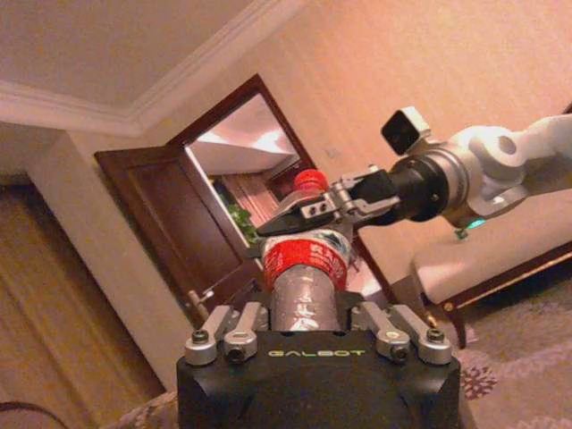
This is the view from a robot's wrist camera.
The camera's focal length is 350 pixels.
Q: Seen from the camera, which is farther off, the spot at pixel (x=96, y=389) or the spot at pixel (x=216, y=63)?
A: The spot at pixel (x=216, y=63).
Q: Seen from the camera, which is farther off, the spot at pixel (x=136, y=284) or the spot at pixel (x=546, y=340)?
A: The spot at pixel (x=136, y=284).
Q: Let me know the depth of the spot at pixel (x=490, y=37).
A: Roughly 7.0 feet.
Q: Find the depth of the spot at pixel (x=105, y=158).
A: Roughly 6.8 feet.
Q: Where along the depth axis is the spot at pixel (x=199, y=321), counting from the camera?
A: Roughly 6.9 feet.
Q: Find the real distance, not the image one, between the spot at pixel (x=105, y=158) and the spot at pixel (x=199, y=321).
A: Roughly 3.7 feet.
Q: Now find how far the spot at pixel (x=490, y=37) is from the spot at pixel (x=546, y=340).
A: Roughly 5.8 feet.
